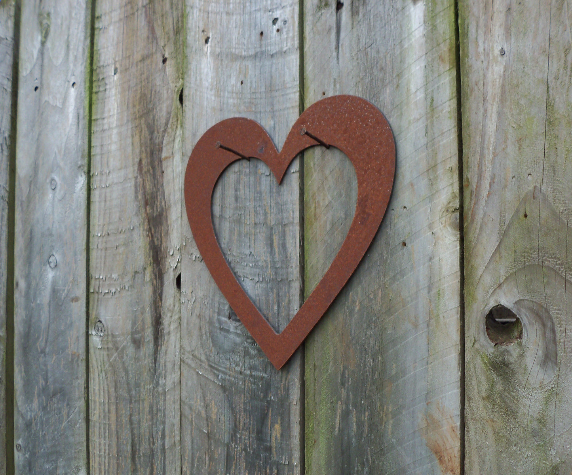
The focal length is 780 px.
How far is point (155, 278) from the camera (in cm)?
81.3
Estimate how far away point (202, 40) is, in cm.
78.9
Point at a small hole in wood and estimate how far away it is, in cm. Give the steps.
Pixel: (502, 326)
Edge pixels: (492, 308), (513, 343)
Size in the image = √((513 − 492)² + (343 − 308)²) = 41 px
Actual size ≈ 3.3 cm
Depth = focal length × actual size / size in the image = 780 × 3.3 / 41 = 62.8 cm
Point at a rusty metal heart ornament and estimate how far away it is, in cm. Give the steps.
Pixel: (255, 143)
Edge pixels: (242, 322), (343, 95)
Size in the image = √((343 − 242)² + (322 − 95)²) = 248 px
Actual size ≈ 22.6 cm
Depth = focal length × actual size / size in the image = 780 × 22.6 / 248 = 71.1 cm
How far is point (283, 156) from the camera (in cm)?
72.9
